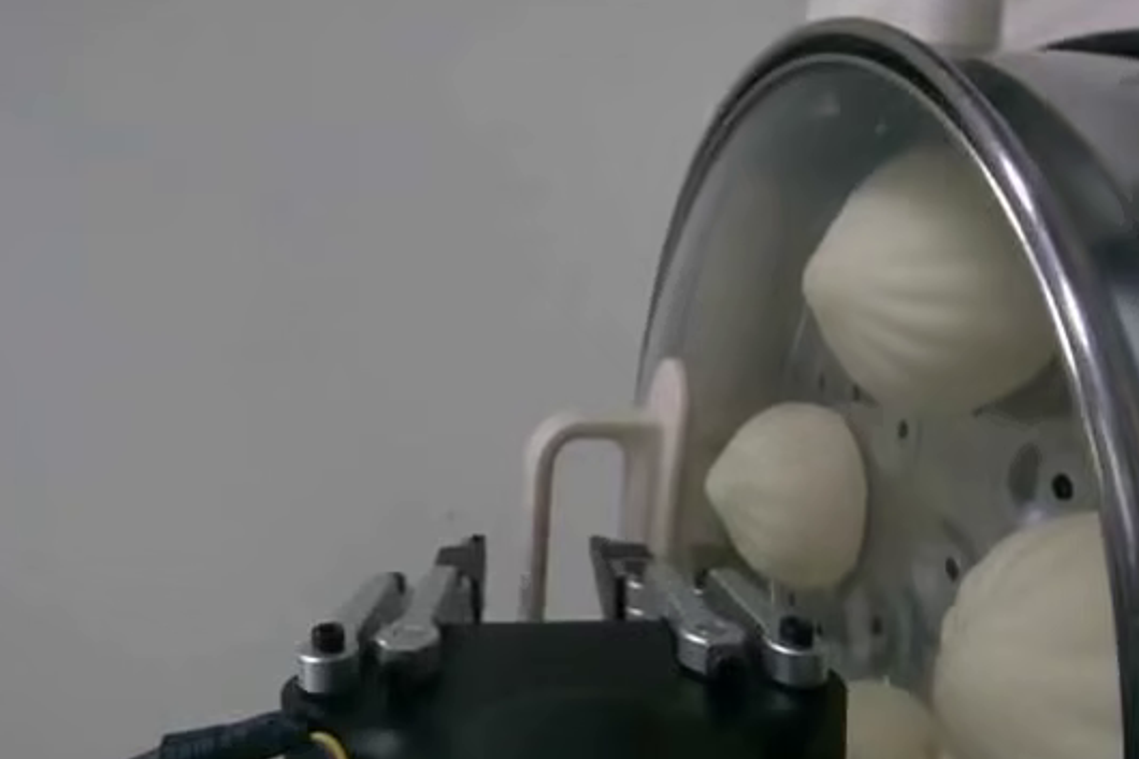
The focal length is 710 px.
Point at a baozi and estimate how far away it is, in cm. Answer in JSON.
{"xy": [785, 478], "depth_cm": 27.8}
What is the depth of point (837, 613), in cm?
28.5
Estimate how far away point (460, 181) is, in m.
0.503
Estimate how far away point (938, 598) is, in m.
0.237
